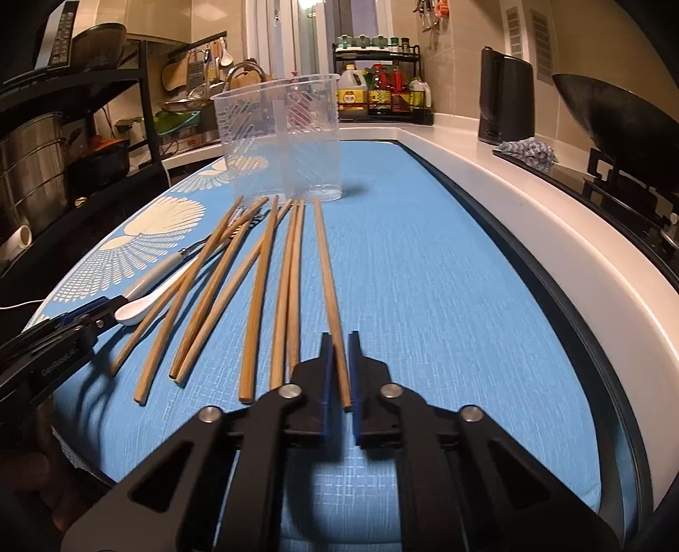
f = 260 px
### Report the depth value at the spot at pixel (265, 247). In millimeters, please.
208 millimeters

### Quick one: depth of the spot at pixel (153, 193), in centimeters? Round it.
74 centimeters

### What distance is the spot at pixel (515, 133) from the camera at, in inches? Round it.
17 inches

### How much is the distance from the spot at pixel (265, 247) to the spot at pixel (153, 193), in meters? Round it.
0.86 meters

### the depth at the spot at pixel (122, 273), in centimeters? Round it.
21 centimeters

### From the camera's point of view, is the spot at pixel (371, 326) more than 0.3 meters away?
No

